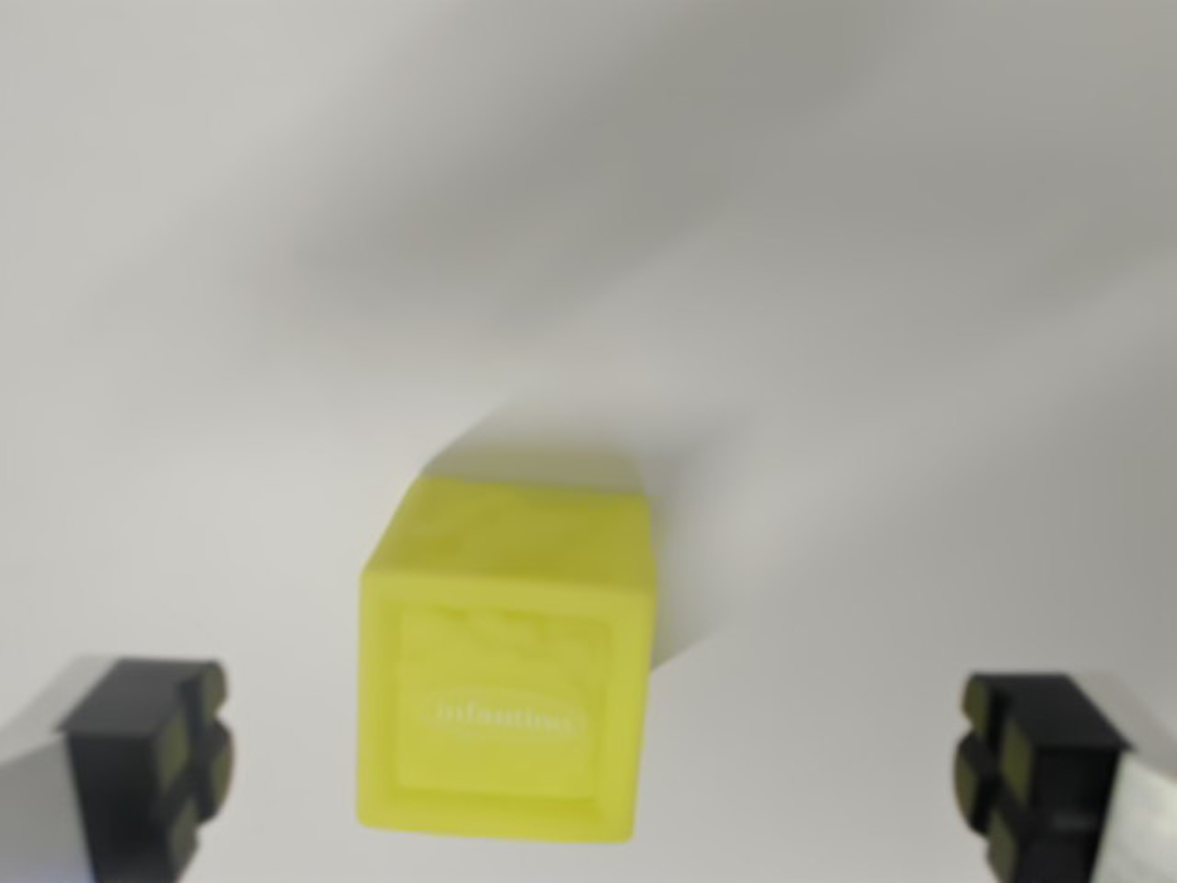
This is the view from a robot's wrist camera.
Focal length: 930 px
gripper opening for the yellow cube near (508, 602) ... 5.5 centimetres
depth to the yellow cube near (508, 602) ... 17.5 centimetres
